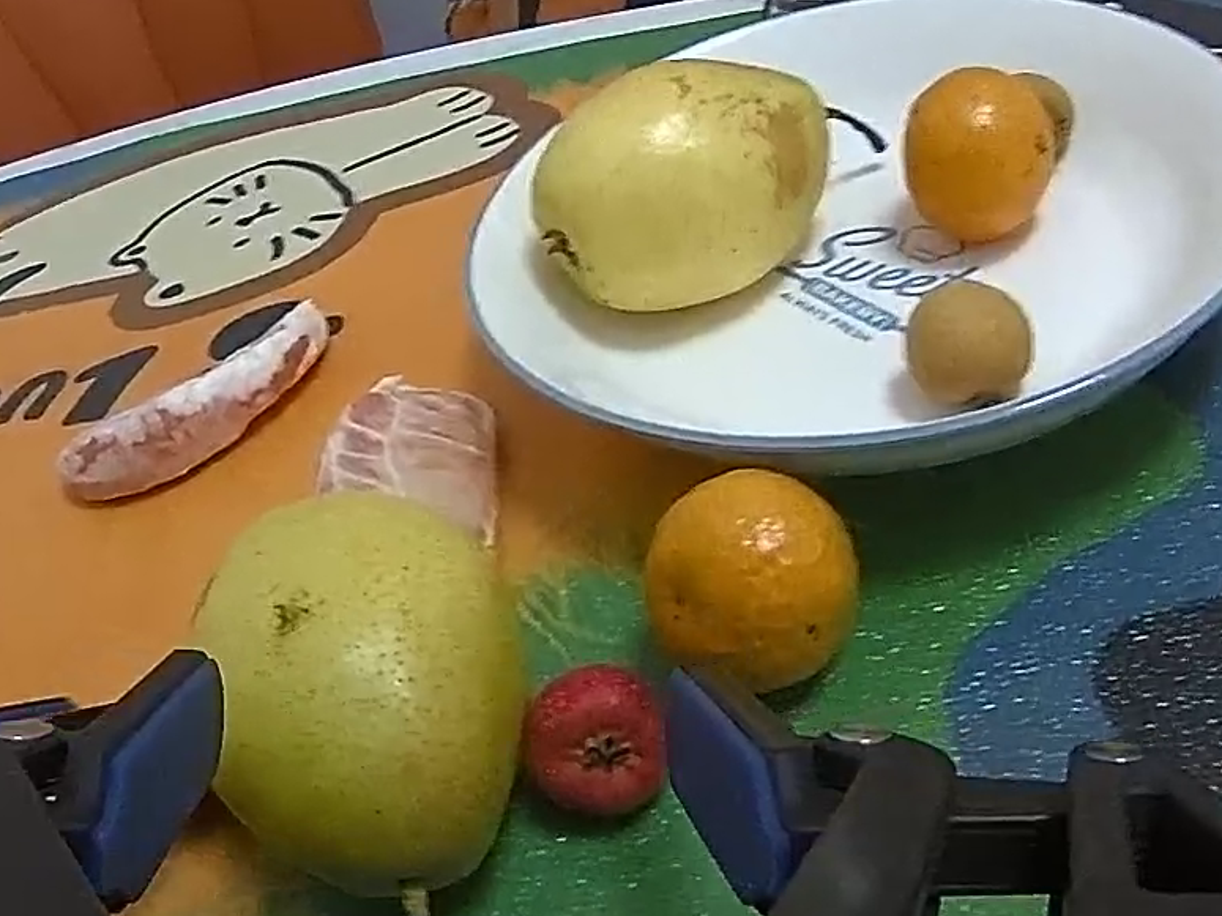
[request] If objects in the photo were listed from top to bottom, which of the small brown fruit at (970, 346) or the yellow pear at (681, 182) would come later?
[reply] the small brown fruit
[request] If you read the image row by row starting at the bottom edge, which of the yellow pear or the small brown fruit at (970, 346) comes up first?
[reply] the small brown fruit
[request] Horizontally speaking, is the orange at (751, 574) between the small brown fruit at (970, 346) and the left edge of the image?
[reply] yes
[request] Suppose the yellow pear slid a tiny bit left within the picture. Would its on-screen distance from the small brown fruit at (970, 346) grow?
[reply] yes
